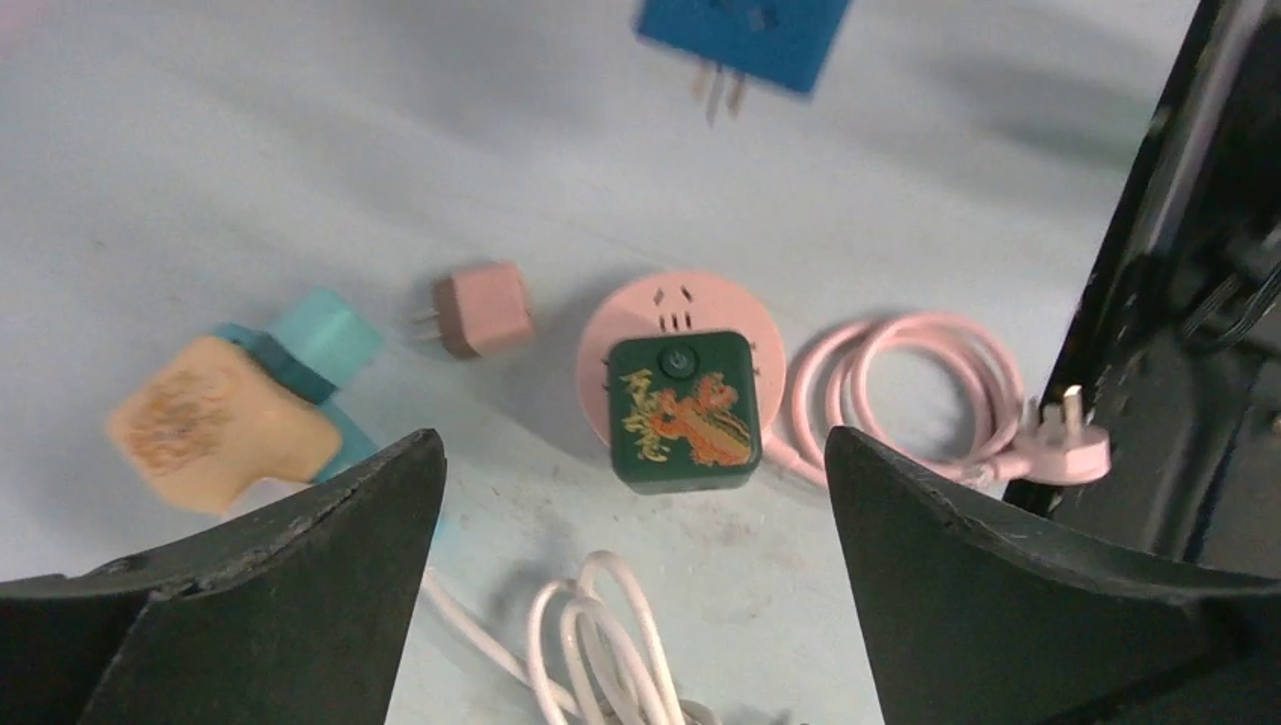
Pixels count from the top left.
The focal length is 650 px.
| the plug seen at (x=482, y=313) physical width | 4.9 centimetres. |
| closest between the plug seen at (x=482, y=313) and the blue cube socket seen at (x=766, y=38) | The blue cube socket. |
